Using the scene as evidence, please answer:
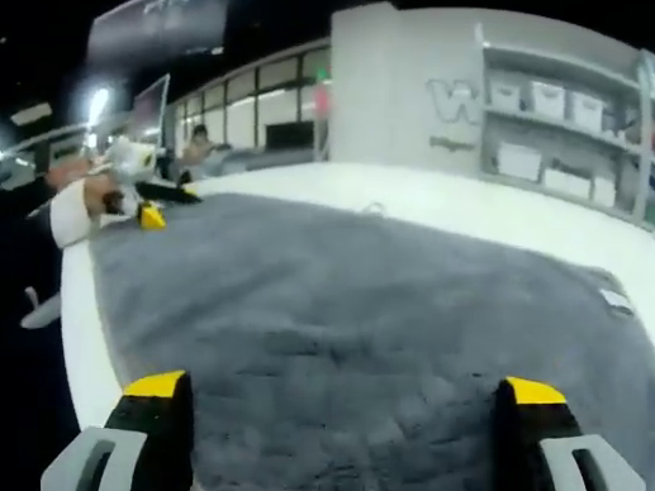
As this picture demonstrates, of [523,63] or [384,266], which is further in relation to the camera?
[523,63]

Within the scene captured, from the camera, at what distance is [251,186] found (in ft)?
2.172

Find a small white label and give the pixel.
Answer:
[617,300]

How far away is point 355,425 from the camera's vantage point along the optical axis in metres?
0.071

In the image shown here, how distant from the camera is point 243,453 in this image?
0.061 metres

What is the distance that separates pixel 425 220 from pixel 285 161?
2559 millimetres

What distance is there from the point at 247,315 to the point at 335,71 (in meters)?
3.274

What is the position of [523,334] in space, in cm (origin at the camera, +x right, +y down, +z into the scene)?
(9.6, 4.3, 10.1)

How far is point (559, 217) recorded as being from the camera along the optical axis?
1.552 feet

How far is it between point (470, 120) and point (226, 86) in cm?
458.6

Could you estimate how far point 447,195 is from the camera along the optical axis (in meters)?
0.565

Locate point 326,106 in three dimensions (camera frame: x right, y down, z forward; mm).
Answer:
(-27, -1568, 2754)

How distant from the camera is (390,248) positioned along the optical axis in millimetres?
197

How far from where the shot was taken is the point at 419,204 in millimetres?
464

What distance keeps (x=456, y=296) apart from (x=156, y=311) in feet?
0.558

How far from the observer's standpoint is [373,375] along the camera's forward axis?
90 millimetres

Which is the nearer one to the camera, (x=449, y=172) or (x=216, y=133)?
(x=449, y=172)

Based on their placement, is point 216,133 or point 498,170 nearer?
point 498,170
